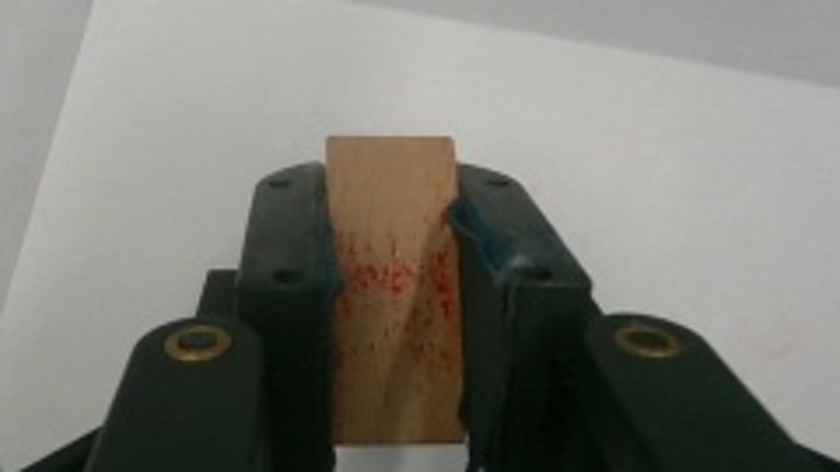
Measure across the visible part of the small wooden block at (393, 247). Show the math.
Actual size ≈ 4.0 cm
Edges: (390, 136), (399, 444)
Apparent size = sqrt((399 - 390)^2 + (444 - 136)^2) = 308 px
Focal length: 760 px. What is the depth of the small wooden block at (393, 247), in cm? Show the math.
Depth = focal length * actual size / apparent size = 760 * 4.0 / 308 = 9.9 cm
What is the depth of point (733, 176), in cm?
13.2
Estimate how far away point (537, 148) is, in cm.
13.3
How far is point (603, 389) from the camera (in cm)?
7.3
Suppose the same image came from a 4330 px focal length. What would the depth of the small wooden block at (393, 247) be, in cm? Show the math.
Depth = focal length * actual size / apparent size = 4330 * 4.0 / 308 = 56.2 cm
